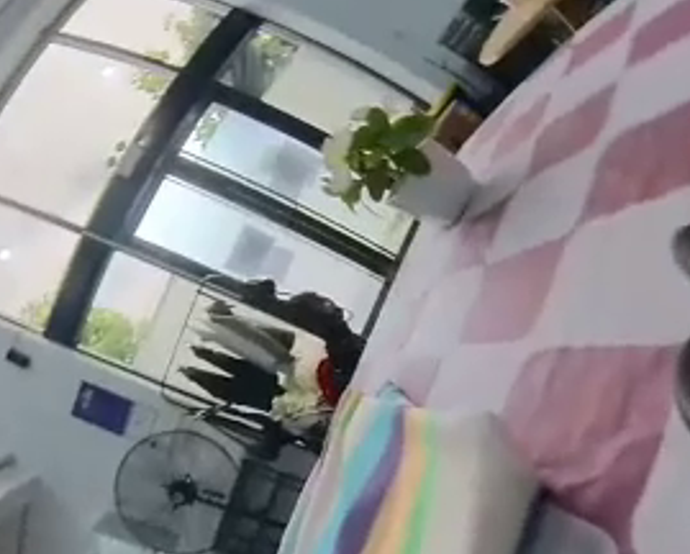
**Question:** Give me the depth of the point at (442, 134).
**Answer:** Roughly 3123 millimeters from the viewpoint.

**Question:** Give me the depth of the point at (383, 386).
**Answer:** Roughly 334 millimeters from the viewpoint.

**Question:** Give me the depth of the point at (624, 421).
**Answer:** Roughly 95 millimeters from the viewpoint.

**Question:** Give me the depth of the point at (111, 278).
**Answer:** Roughly 3272 millimeters from the viewpoint.

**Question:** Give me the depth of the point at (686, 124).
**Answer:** Roughly 143 millimeters from the viewpoint.

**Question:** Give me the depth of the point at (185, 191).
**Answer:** Roughly 3572 millimeters from the viewpoint.

